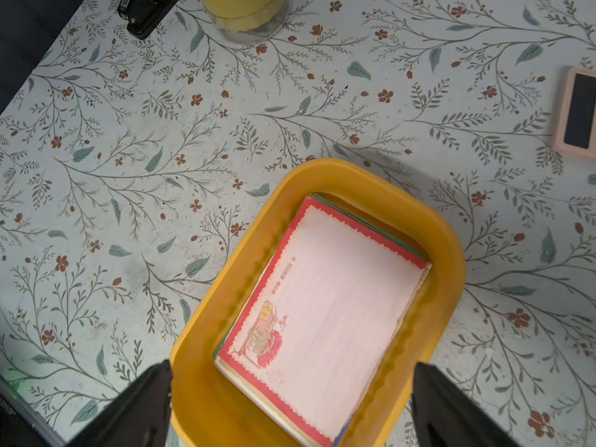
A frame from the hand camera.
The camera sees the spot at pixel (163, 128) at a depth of 37.6 centimeters.
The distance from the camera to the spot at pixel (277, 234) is 30.3 centimeters.
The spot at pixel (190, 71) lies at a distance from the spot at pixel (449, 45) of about 32.5 centimeters.
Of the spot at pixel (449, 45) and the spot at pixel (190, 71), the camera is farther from the spot at pixel (190, 71).
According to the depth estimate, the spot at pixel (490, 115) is 31.2 centimeters from the camera.
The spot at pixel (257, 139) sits 35.1 centimeters from the camera.
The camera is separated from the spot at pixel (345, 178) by 27.3 centimeters.
